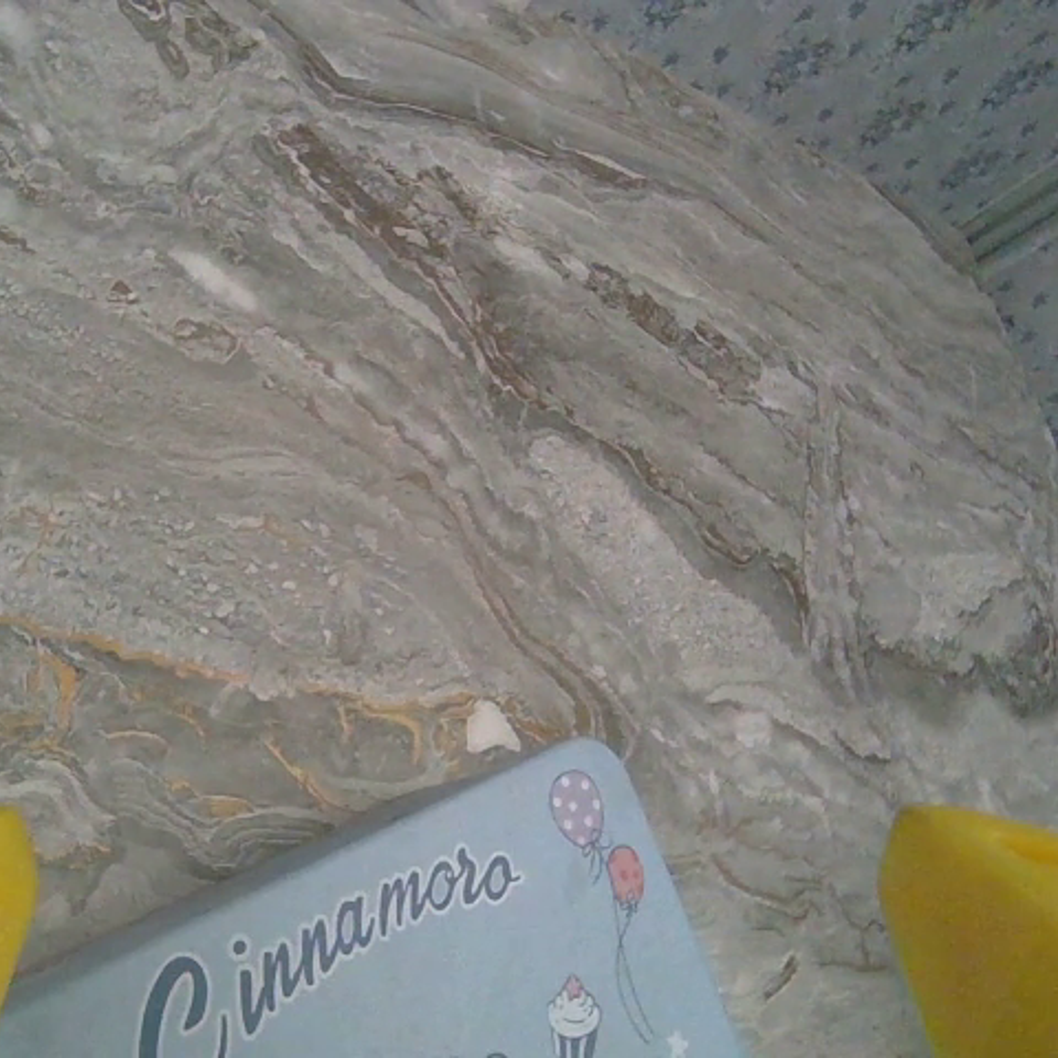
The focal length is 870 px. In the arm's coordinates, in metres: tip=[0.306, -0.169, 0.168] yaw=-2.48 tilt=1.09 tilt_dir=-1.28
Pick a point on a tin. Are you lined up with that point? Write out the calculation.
Tin: pixel (391, 948)
Going straight down, the gripper lands at: (192, 908)
Error right in the picture ~ 0.038 m
Error up in the picture ~ -0.005 m
Picture right, in the arm's axes = (cos(yaw), sin(yaw)) = (cos(-2.48), sin(-2.48)) = (-0.789, -0.614)
Picture up, in the arm's axes = (-sin(yaw), cos(yaw)) = (0.614, -0.789)
Move = error right * picture right + error up * picture up = 0.038 * (-0.789, -0.614) + (-0.005) * (0.614, -0.789) = (-0.033, -0.019) m
Target = tip + move = (0.306, -0.169) + (-0.033, -0.019) = (0.273, -0.188) m
Length of the move = sqrt((-0.033)**2 + (-0.019)**2) = 0.038 m
Lined up (within 0.02 m)? 0.038 >= 0.02, so no
